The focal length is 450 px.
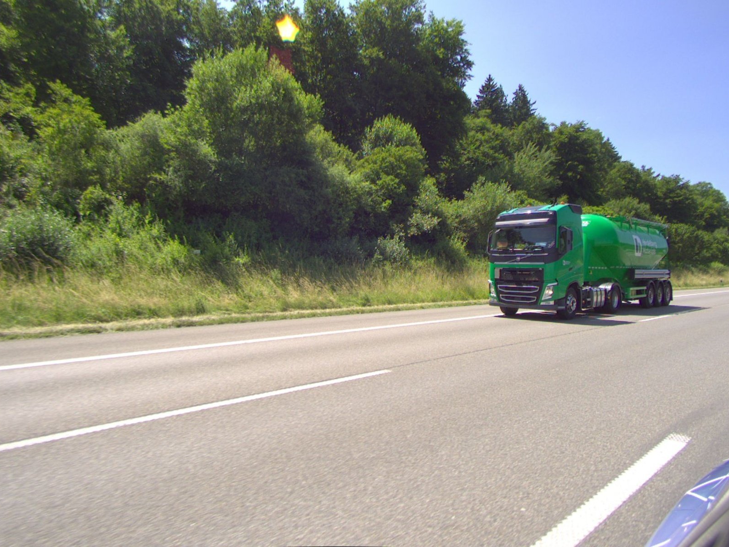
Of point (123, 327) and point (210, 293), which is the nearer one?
point (123, 327)

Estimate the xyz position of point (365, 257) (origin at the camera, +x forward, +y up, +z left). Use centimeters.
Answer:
(2525, 85, -3)

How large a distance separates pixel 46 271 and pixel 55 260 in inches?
26.7

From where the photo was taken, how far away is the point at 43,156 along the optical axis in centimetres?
1921

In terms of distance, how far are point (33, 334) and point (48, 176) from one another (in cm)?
1050

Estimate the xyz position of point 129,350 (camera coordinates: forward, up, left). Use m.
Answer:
(8.24, -1.39, 4.41)

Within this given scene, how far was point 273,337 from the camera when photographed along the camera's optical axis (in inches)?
398

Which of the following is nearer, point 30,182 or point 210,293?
point 210,293

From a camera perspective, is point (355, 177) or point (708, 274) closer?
point (355, 177)

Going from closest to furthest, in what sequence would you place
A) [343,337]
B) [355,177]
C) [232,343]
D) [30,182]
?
[232,343]
[343,337]
[30,182]
[355,177]

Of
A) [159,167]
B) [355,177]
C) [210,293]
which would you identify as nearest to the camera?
[210,293]

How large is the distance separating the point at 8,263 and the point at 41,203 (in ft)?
14.7

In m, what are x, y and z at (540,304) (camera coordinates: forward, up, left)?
(14.91, -0.96, -5.62)

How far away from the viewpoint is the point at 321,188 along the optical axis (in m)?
24.1

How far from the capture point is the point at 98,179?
2024cm

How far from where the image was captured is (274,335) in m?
10.4

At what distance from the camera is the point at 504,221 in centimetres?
1595

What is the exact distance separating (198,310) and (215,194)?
8.23m

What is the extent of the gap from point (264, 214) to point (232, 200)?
325 centimetres

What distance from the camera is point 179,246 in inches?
701

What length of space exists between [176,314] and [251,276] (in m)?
4.36

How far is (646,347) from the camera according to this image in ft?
30.9

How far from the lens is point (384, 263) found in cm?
2480
